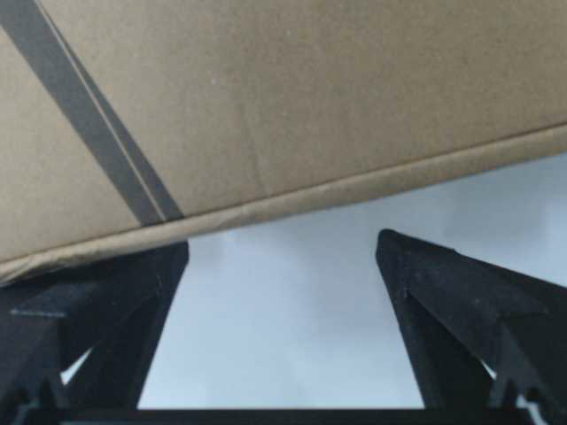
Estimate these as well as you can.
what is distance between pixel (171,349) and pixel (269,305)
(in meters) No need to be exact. 0.05 m.
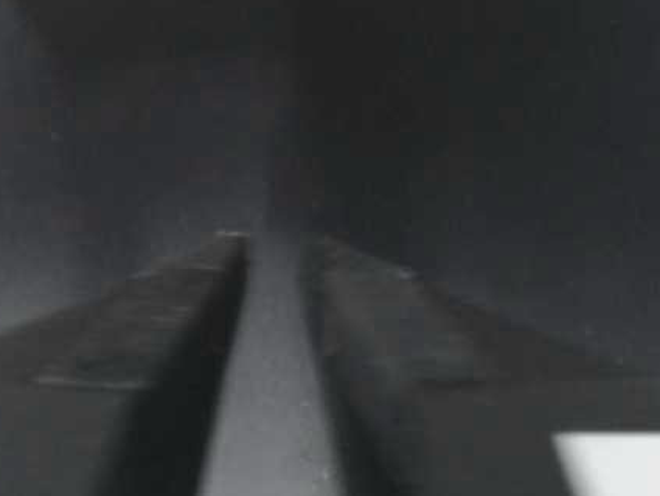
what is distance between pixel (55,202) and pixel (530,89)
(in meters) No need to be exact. 0.13 m.
